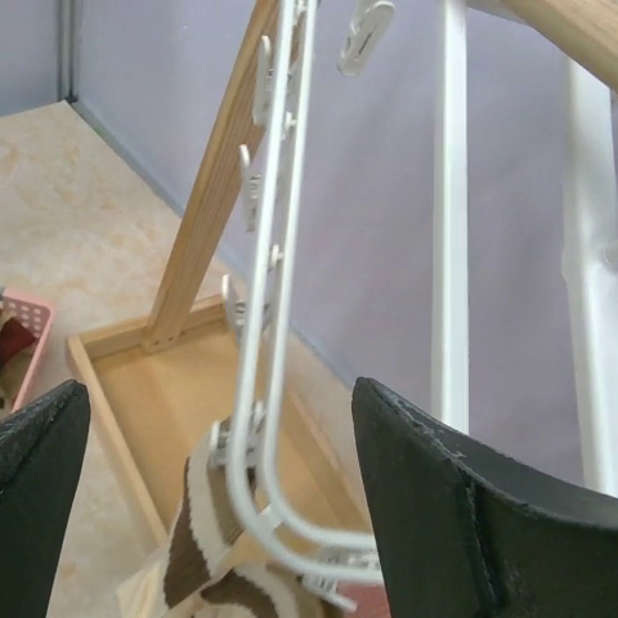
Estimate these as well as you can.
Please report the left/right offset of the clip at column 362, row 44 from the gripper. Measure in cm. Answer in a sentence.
The lateral move that lines the hand up with the clip at column 362, row 44 is 8 centimetres right.
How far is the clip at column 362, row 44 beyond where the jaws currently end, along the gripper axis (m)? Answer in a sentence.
Measured along the approach axis, the fingertips are short of the clip at column 362, row 44 by 0.27 metres.
